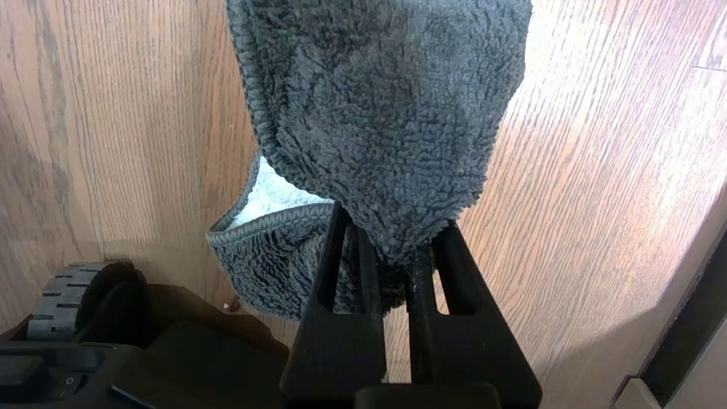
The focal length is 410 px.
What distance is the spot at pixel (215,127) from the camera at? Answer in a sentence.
Relative to the camera, the spot at pixel (215,127) sits at a depth of 0.425 m.
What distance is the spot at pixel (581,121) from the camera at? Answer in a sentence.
Relative to the camera, the spot at pixel (581,121) sits at a depth of 0.422 m.
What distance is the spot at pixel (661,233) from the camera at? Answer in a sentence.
Relative to the camera, the spot at pixel (661,233) sits at a depth of 0.471 m.
